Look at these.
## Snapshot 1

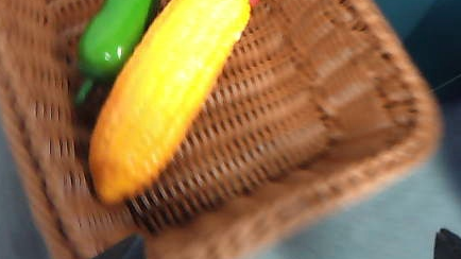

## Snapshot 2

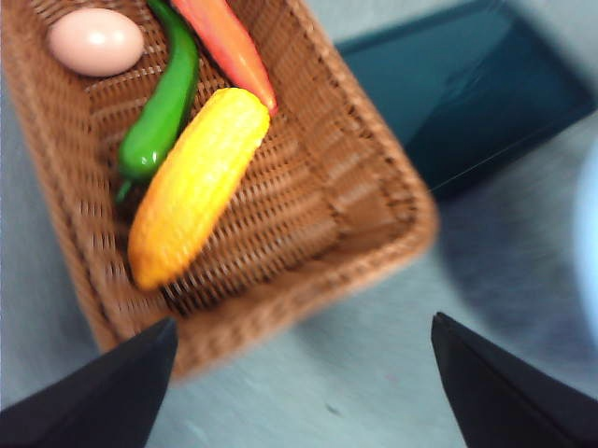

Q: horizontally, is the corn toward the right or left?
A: Left
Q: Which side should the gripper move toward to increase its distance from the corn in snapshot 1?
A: Right
